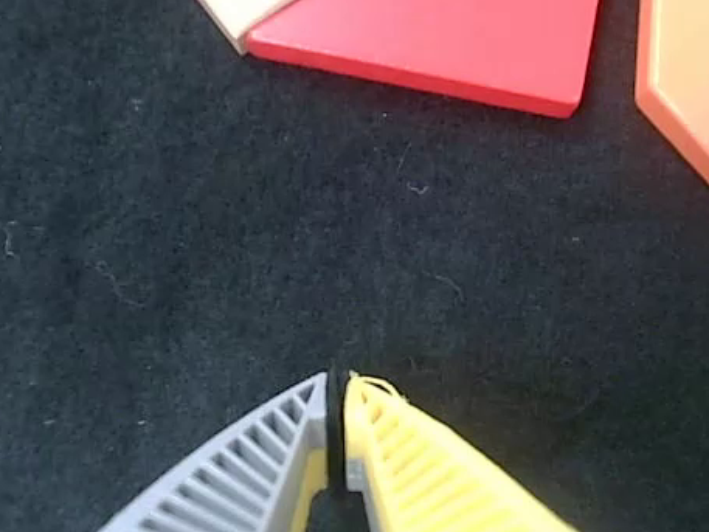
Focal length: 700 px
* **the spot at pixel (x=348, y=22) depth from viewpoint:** 15.2cm.
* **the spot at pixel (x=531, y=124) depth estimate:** 14.9cm.
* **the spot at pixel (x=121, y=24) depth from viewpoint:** 15.5cm.
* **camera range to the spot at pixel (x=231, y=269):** 14.7cm.
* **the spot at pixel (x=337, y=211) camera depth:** 14.8cm.
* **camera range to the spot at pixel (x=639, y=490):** 13.8cm.
